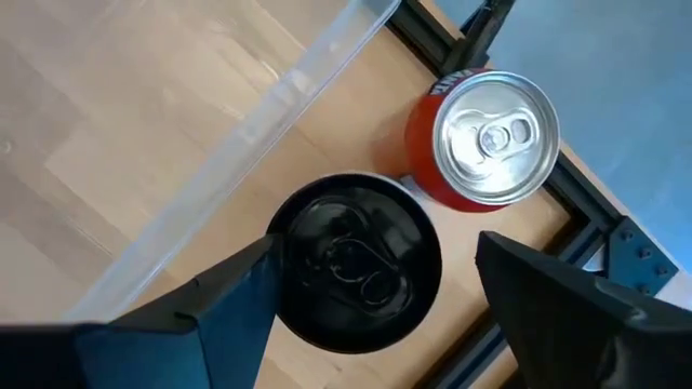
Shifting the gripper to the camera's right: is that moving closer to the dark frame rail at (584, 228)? yes
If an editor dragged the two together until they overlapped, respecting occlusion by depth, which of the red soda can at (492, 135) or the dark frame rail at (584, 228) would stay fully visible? the red soda can
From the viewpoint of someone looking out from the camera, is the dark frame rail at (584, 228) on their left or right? right
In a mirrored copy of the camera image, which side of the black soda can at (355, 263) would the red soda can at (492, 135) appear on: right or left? left
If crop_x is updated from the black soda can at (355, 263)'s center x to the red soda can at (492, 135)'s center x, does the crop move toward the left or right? right
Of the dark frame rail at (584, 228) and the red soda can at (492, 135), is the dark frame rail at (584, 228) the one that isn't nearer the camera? yes
